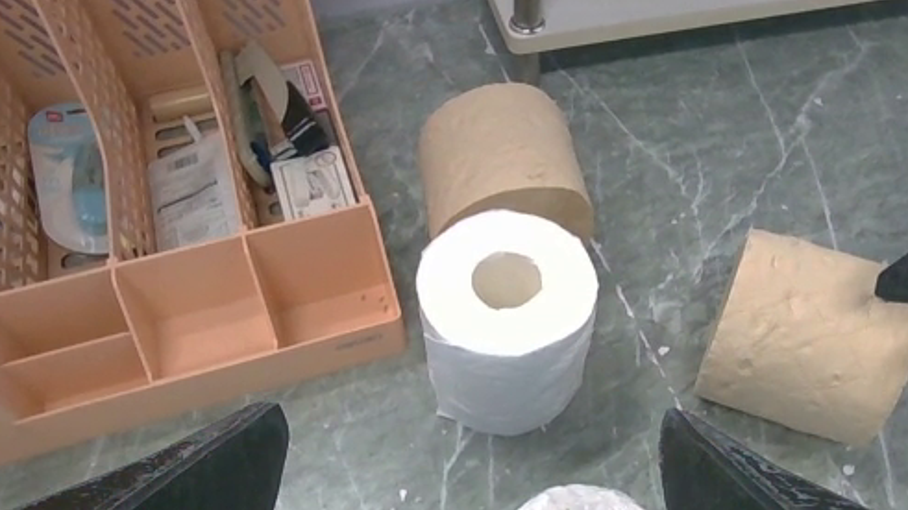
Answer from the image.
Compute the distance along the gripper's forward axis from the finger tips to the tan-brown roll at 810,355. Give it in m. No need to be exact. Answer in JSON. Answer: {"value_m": 0.18}
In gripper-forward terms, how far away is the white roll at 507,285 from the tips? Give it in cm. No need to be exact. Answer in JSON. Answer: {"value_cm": 22}
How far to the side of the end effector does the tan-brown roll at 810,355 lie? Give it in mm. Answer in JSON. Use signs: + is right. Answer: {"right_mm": 173}
